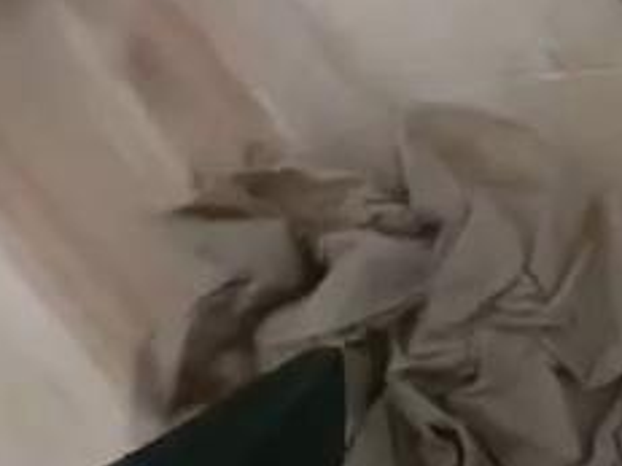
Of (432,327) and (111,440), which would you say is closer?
(432,327)

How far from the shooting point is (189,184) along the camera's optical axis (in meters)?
0.138

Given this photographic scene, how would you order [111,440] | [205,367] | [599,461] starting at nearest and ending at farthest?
1. [599,461]
2. [205,367]
3. [111,440]

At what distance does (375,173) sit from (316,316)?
22 mm

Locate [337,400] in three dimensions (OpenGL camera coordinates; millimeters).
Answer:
(4, -20, -106)

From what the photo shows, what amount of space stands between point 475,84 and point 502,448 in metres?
0.048

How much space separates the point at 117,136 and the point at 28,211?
2.1 cm

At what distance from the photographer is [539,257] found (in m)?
0.108

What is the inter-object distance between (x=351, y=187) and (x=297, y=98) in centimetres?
1.6

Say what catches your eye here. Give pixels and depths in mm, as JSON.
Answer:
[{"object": "crumpled brown paper wad", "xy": [537, 383], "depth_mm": 108}]

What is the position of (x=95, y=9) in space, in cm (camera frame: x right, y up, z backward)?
(-3.1, 3.3, -14.0)

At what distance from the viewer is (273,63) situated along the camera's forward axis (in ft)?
0.421

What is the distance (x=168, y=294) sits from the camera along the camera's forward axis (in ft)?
0.469

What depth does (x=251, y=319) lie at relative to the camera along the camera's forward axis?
0.409 feet

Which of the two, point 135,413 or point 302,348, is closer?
point 302,348

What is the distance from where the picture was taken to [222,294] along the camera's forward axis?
0.420ft

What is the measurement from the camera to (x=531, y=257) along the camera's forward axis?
0.356 feet

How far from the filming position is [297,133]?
12.8cm
